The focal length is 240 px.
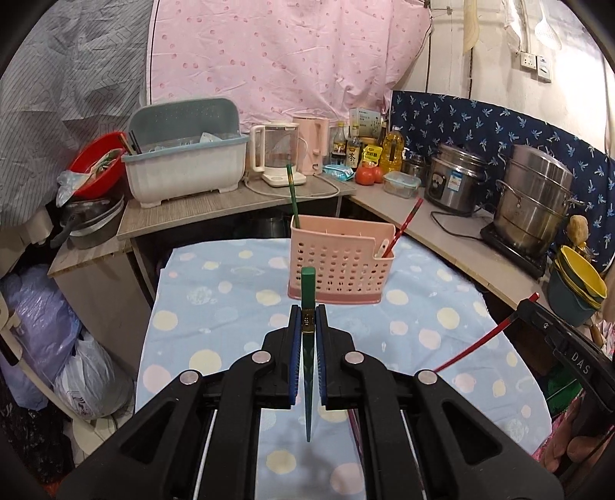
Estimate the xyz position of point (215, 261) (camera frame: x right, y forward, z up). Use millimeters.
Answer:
(-216, 523, -28)

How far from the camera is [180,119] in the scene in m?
0.670

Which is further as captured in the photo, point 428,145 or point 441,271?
point 428,145

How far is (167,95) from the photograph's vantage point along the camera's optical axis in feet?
2.067

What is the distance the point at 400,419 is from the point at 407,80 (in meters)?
1.638

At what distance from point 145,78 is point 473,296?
4.134ft

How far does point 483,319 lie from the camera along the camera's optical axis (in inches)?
15.96

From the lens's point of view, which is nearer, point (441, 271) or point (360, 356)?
point (360, 356)

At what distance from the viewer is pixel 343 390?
0.062 meters

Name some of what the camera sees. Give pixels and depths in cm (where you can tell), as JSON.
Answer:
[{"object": "dotted blue tablecloth", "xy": [215, 304], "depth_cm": 41.1}, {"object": "counter", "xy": [215, 208], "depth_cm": 63.0}, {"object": "green chopstick", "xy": [308, 287]}, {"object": "rice cooker", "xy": [456, 181], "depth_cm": 76.3}, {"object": "pink perforated utensil holder", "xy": [340, 264], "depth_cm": 40.1}, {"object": "grey dish bin", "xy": [185, 162], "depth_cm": 58.6}]

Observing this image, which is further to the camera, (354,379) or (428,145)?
(428,145)

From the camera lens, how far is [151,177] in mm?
552

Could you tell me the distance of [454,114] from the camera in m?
0.874

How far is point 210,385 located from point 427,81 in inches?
62.41

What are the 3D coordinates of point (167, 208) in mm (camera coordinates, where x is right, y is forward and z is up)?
(-423, 618, 124)

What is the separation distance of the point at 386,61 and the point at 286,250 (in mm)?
1214

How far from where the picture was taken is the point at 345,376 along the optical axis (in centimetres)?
6.9

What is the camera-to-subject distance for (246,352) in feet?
1.095
